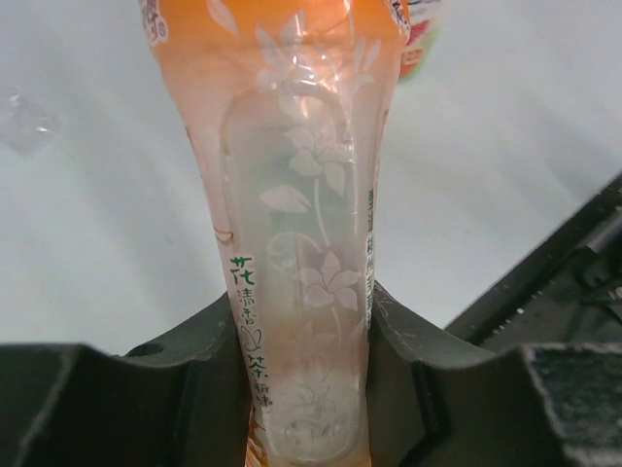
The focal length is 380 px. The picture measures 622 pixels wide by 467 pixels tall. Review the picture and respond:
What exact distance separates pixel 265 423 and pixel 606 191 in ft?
1.457

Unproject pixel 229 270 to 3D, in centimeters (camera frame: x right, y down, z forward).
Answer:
(-1.9, 0.8, 8.7)

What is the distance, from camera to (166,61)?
0.070 metres

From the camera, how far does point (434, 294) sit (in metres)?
0.372

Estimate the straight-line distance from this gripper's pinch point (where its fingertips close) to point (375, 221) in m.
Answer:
0.247

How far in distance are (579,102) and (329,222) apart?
45.9 centimetres

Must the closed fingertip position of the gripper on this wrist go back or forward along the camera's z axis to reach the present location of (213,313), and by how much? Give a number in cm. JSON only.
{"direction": "back", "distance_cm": 4.9}

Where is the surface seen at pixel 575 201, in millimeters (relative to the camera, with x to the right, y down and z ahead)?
(272, -36, 391)

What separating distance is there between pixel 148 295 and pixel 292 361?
31.9 centimetres

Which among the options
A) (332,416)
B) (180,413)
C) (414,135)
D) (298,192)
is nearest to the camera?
(180,413)

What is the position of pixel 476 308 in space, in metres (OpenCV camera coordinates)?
(0.159, 0.071, 0.370)

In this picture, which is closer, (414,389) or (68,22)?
(414,389)

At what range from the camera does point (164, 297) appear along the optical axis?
0.371 m

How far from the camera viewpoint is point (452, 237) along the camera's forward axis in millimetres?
382

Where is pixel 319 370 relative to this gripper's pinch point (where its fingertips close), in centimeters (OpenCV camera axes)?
(0.3, 1.6, -5.2)

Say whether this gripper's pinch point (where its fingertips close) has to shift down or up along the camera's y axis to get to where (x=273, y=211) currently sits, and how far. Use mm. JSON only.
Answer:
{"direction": "up", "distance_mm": 23}

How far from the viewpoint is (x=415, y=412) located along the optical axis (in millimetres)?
61

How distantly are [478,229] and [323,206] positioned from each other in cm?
34.7

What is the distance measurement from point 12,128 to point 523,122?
21.64 inches

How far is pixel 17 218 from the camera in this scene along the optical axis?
1.266ft

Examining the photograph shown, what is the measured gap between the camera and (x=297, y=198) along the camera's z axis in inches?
3.07

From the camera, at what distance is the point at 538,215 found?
0.387 metres

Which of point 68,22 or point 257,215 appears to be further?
point 68,22

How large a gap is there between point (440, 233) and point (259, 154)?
1.113 feet

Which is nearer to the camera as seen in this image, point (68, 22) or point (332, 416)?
point (332, 416)

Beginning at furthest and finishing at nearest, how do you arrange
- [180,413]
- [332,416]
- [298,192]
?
[332,416]
[298,192]
[180,413]

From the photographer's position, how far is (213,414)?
0.242 ft
